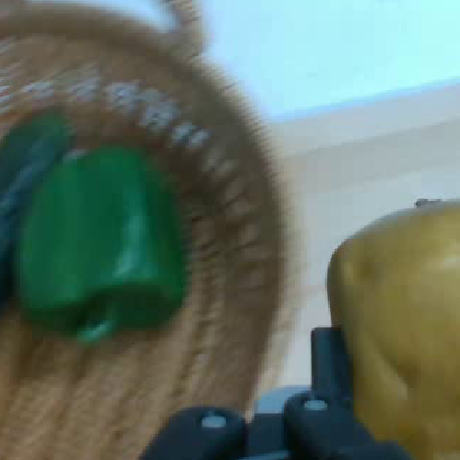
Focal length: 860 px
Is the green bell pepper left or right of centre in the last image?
left

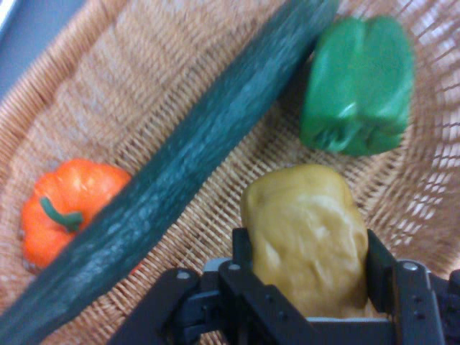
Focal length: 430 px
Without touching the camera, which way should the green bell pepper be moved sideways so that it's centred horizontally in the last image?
left

